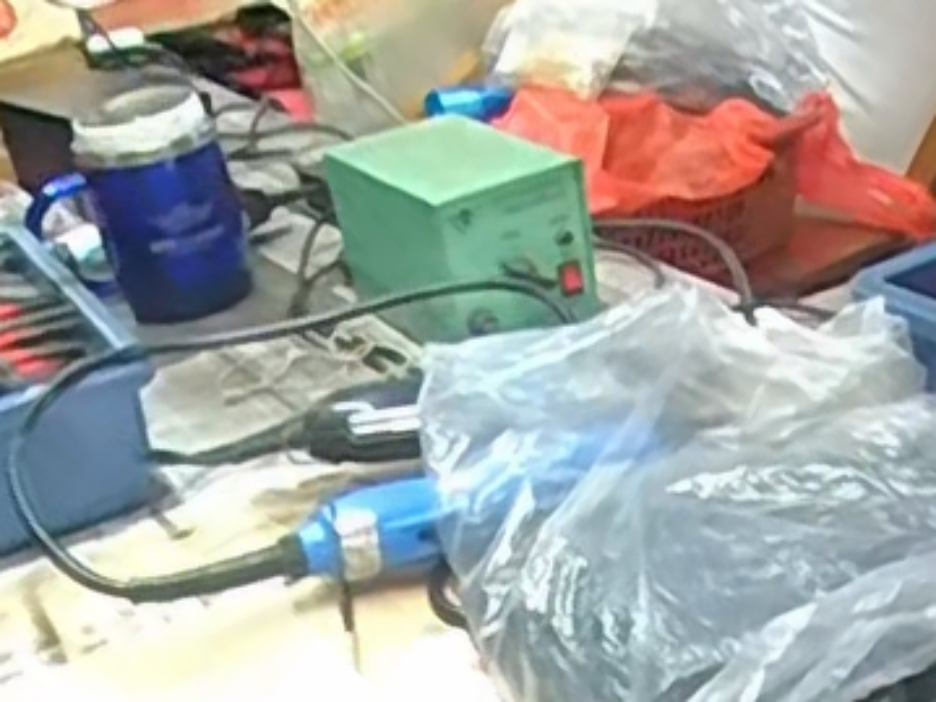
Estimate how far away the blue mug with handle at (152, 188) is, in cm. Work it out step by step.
Edges: (149, 82), (147, 325)
Actual size ≈ 15.4 cm
Apparent size = √((149 - 147)² + (325 - 82)²) = 243 px
Focal length ≈ 1470 px
Depth = focal length · actual size / apparent size = 1470 · 15.4 / 243 = 93.2 cm
